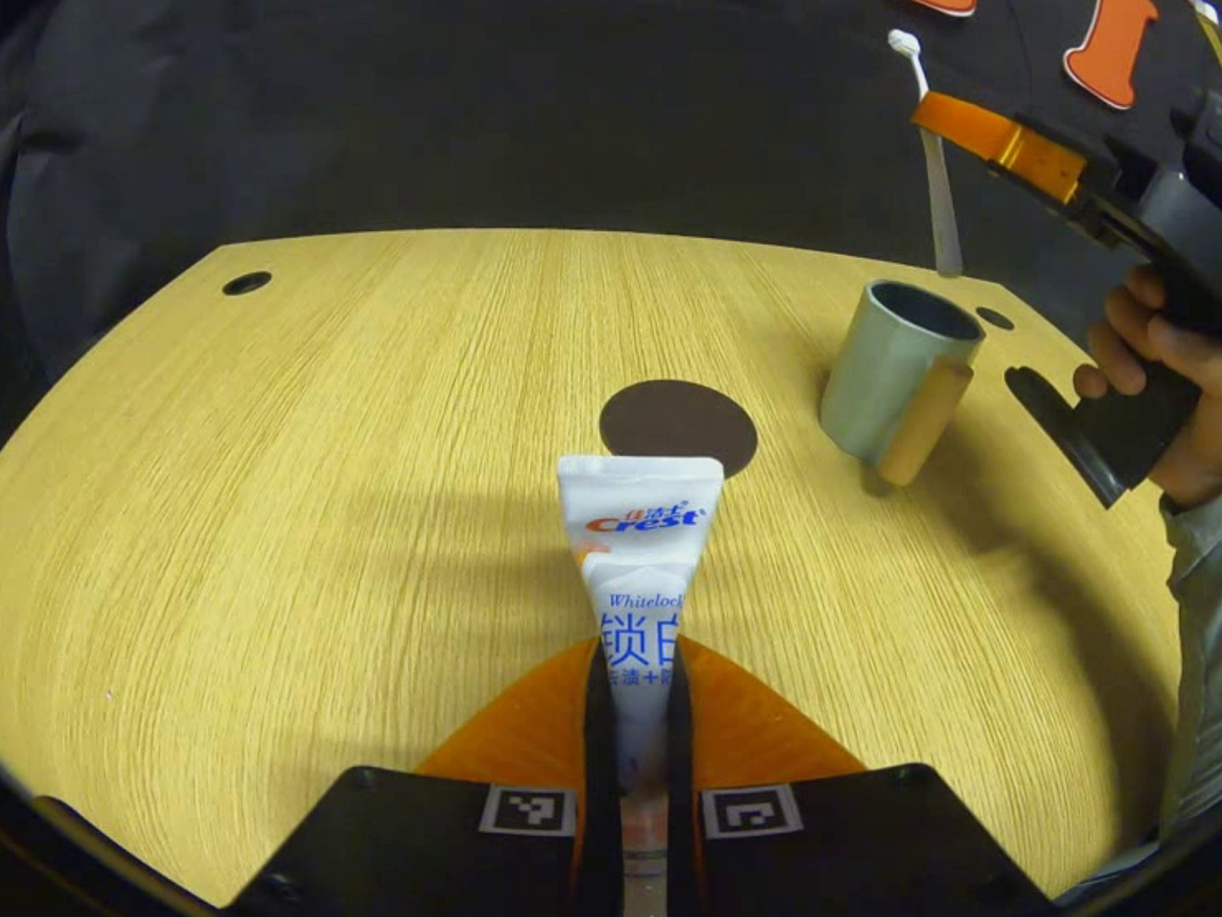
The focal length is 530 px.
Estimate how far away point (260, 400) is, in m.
0.29
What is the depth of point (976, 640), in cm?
20.6
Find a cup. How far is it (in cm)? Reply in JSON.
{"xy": [900, 367], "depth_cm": 25.8}
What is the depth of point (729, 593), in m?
0.23
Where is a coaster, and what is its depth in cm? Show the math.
Location: (677, 427)
Opposite edges: (603, 409), (758, 438)
Apparent size = sqrt((758 - 603)^2 + (438 - 409)^2) = 158 px
Physical size ≈ 9.7 cm
Distance = focal length * physical size / apparent size = 530 * 9.7 / 158 = 32.5 cm
